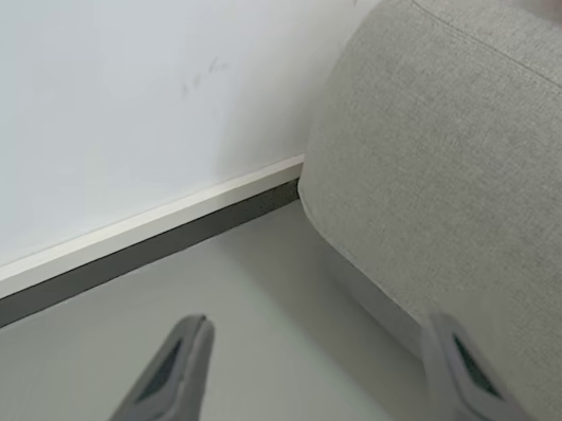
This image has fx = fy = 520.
Depth estimate for the surface at x=329, y=149, please. I need it in centimeters.

48

Depth estimate for the surface at x=279, y=84, please. I need it in centimeters.

59

Depth estimate for the surface at x=442, y=123, please. I need it in centimeters.

38

Depth estimate for the surface at x=149, y=26, please. I need it in centimeters.

45

Depth estimate for the surface at x=85, y=267, please. I need it in centimeters.

54

Depth estimate for the surface at x=210, y=111, please. I need it in centimeters.

54

